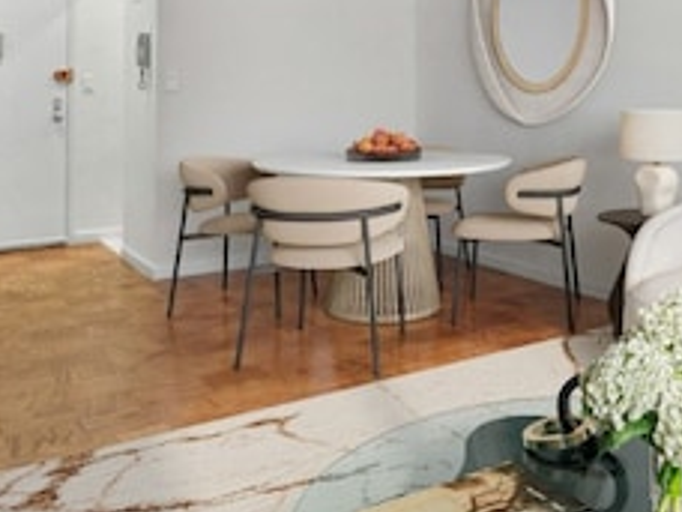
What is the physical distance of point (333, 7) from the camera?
5.81m

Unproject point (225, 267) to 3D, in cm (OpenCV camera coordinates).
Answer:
(-57, 4, 517)

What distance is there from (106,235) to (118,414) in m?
3.95

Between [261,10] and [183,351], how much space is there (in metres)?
2.43

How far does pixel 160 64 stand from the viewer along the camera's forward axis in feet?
17.8

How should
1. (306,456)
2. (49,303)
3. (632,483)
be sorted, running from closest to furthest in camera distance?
1. (632,483)
2. (306,456)
3. (49,303)

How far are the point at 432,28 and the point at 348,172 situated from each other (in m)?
2.26

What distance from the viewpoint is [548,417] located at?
1.94 metres

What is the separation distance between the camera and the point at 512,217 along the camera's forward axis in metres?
4.43

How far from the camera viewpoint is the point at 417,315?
14.5 ft

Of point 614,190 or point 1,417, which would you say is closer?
point 1,417

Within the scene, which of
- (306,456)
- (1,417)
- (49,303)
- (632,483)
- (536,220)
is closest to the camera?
(632,483)

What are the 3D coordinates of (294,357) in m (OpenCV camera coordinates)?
(-0.15, 0.39, 3.85)

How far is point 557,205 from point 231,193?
177 cm

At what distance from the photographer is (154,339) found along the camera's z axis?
4.31 meters

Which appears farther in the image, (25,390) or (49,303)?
(49,303)

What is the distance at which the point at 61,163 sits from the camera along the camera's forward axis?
696 cm

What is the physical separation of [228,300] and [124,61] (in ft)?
7.79

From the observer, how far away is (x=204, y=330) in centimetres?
440

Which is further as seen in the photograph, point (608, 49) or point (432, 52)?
point (432, 52)

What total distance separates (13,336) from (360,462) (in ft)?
9.93

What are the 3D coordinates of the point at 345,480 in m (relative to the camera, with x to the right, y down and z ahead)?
(0.03, 0.41, 1.80)

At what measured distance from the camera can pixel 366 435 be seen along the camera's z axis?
2.95m
